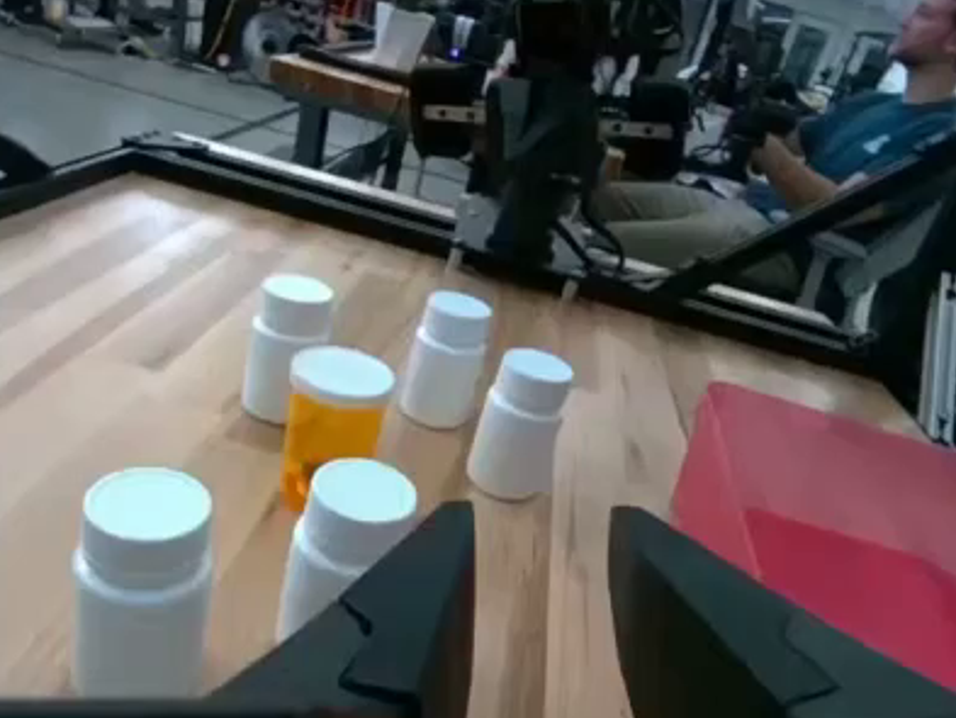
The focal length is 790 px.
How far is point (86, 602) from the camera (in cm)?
22.5
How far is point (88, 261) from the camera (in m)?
0.531
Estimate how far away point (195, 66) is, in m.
5.594
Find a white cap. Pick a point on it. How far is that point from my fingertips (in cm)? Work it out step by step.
Where the fingertips would meet: pixel (552, 549), depth ≈ 11.0 cm
White cap: pixel (147, 502), depth ≈ 22.9 cm
Ahead = object depth - fingertip depth = 22.9 - 11.0 = 11.9 cm
Right of the fingertips ≈ -10.7 cm
Down from the fingertips ≈ 0.8 cm
Distance = √(ahead² + right² + down²) = √(11.9² + (-10.7)² + 0.8²) = 16.0 cm
